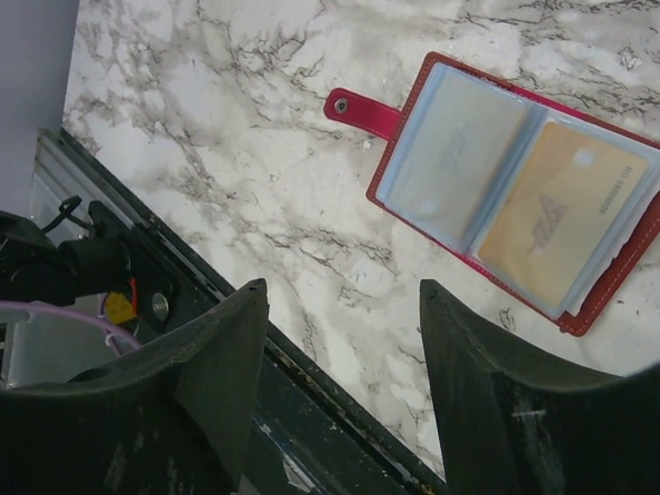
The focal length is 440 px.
Query: Would the fingertips stop short of being level with the card holder @ (547, 197) if the gripper moved 30 mm the way it points? Write 1 for yes and 0 for no.
Result: 1
Query: In reach or out of reach: with a 180 mm straight-line reach from the fingertips, is the tan credit card @ (576, 180) within reach? Write 1 for yes and 0 for no.
Result: 1
Query: Is the card holder @ (547, 197) left or right of the fingertips from this viewpoint?
Result: Right
